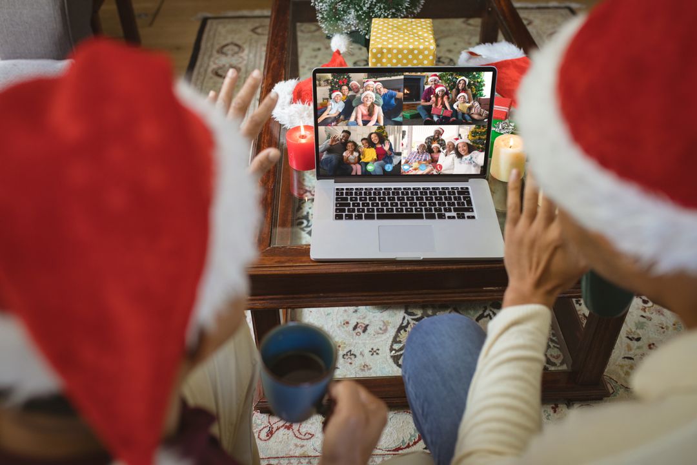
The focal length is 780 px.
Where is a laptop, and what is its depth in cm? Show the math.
Pixel: (403, 164)
Endpoints: (397, 68), (410, 259)
Span in pixels = sqrt((410 - 397)^2 + (259 - 68)^2) = 191 px
Actual span: about 36.4 cm
Distance = focal length * actual span / span in pixels = 780 * 36.4 / 191 = 148.6 cm
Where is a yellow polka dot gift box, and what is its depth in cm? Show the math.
Pixel: (401, 42)
Endpoints: (370, 42), (435, 42)
Span in pixels = 435 - 370 = 65 px
Actual span: about 14.4 cm
Distance = focal length * actual span / span in pixels = 780 * 14.4 / 65 = 172.8 cm
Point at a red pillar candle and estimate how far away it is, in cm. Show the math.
Pixel: (301, 148)
Endpoints: (297, 126), (304, 170)
Span in pixels = sqrt((304 - 297)^2 + (170 - 126)^2) = 45 px
Actual span: about 9.1 cm
Distance = focal length * actual span / span in pixels = 780 * 9.1 / 45 = 157.7 cm
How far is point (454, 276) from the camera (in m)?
1.413
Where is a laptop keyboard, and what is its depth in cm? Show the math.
Pixel: (403, 203)
Endpoints: (333, 203), (472, 203)
Span in pixels = 472 - 333 = 139 px
Actual span: about 26.3 cm
Distance = focal length * actual span / span in pixels = 780 * 26.3 / 139 = 147.6 cm
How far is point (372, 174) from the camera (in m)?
1.529
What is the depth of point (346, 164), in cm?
152.0
